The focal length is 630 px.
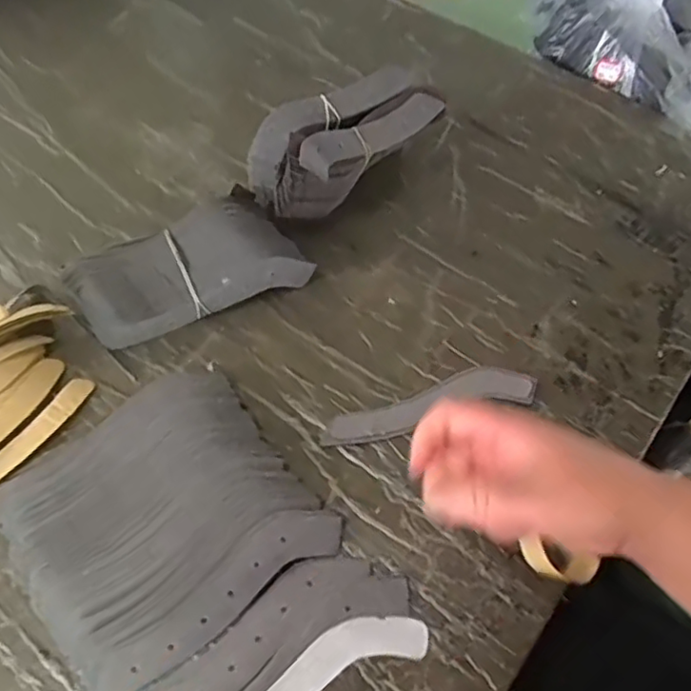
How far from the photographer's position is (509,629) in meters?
0.377

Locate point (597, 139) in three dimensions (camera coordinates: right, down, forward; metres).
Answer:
(0.251, -0.205, 0.634)

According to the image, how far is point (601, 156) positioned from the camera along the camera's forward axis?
0.621 metres

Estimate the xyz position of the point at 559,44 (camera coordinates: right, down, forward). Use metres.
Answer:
(0.239, -0.336, 0.712)

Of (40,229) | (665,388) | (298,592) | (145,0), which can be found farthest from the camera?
(145,0)

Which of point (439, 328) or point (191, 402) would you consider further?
point (439, 328)

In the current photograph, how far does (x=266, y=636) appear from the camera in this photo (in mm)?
371

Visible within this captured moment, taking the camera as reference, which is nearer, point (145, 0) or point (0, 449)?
point (0, 449)

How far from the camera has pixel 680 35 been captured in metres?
0.683

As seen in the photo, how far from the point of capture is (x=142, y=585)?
37.6cm

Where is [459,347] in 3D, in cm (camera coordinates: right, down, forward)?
(8.8, 0.2, 49.2)

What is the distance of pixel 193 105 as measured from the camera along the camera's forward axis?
648 millimetres

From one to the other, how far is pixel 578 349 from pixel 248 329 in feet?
0.844

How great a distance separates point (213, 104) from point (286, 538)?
0.454 meters

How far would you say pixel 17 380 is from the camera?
0.449m

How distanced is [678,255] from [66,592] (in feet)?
1.747

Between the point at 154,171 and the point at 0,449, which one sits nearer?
the point at 0,449

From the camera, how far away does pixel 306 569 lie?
391 millimetres

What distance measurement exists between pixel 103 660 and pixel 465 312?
0.346 metres

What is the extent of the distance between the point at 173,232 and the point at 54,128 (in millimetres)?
226

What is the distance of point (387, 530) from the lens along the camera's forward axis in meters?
0.412

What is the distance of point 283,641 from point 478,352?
0.816 feet

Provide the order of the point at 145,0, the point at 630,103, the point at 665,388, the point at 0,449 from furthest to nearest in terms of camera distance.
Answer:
the point at 145,0 > the point at 630,103 > the point at 665,388 > the point at 0,449
